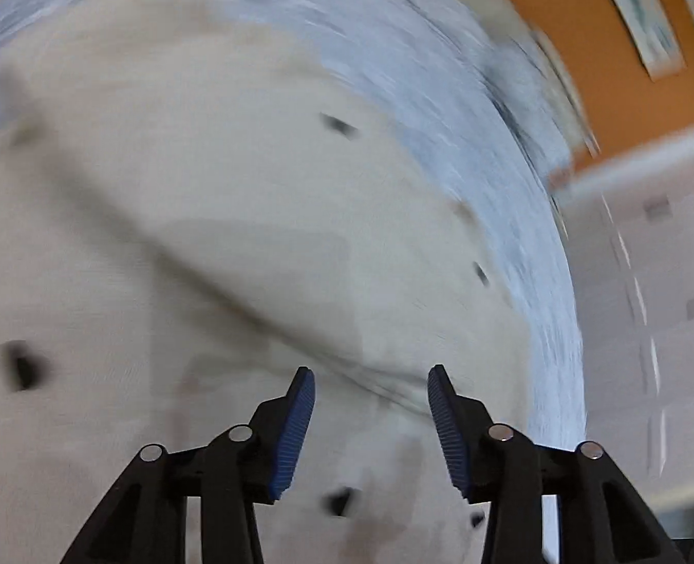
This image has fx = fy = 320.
Input: Say whether the spot at pixel (545, 48) sits closer to the lens than the spot at pixel (257, 232) does.
Output: no
Input: Of the spot at pixel (141, 190) and the spot at pixel (170, 73), which lies nearer to the camera?
Output: The spot at pixel (141, 190) sits closer.
Input: Give the depth of the spot at pixel (525, 241) relative to the camera.
Output: About 59.1 cm from the camera.
Input: Distance between the spot at pixel (141, 190) and the spot at pixel (545, 48) please
Output: It comes to 188.1 cm.
Input: How far from the camera would you say the spot at pixel (520, 56) is?
Output: I'd say 99.8 cm.
Input: distance camera the spot at pixel (514, 362)
Output: Around 34.9 cm.
